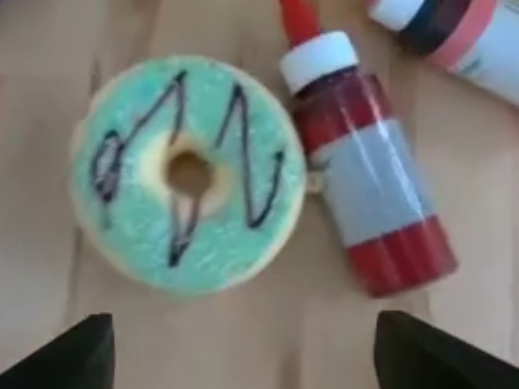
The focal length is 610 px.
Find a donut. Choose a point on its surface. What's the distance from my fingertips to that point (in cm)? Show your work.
Where the fingertips would meet: at (259, 345), depth ≈ 10.9 cm
Donut: at (186, 109), depth ≈ 20.5 cm
Ahead = object depth − fingertip depth = 20.5 − 10.9 = 9.6 cm
Right of the fingertips ≈ -1.5 cm
Down from the fingertips ≈ -6.3 cm
Straight-line distance = √(ahead² + right² + down²) = √(9.6² + (-1.5)² + (-6.3)²) = 11.6 cm
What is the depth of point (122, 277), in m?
0.224
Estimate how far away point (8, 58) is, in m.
0.227
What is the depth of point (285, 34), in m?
0.247
